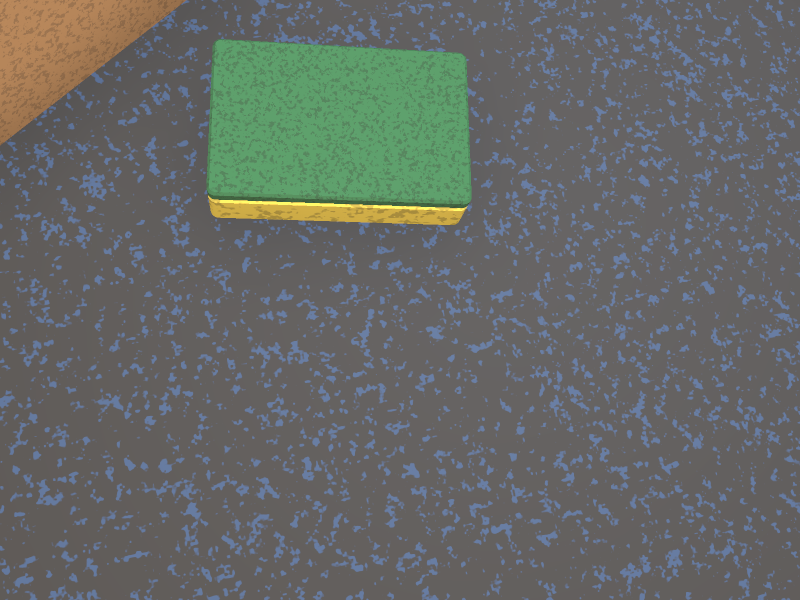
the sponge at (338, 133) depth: 340 mm
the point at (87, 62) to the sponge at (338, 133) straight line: 104 mm
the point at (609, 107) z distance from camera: 388 mm
